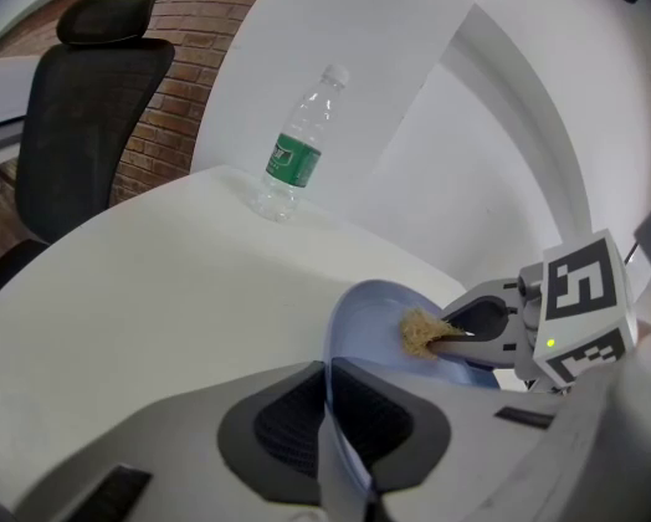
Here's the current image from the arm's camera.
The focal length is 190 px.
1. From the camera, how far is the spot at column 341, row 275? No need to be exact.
0.25 metres
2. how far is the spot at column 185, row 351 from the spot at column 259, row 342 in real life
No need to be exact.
0.05 metres
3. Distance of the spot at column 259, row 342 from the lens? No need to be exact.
0.13 metres
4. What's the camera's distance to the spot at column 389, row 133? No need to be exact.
0.35 metres
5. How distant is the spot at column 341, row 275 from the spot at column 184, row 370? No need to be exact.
0.20 metres
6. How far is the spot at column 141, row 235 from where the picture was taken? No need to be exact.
0.13 metres
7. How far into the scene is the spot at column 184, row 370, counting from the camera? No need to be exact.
0.08 metres
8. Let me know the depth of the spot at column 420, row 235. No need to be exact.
0.60 metres
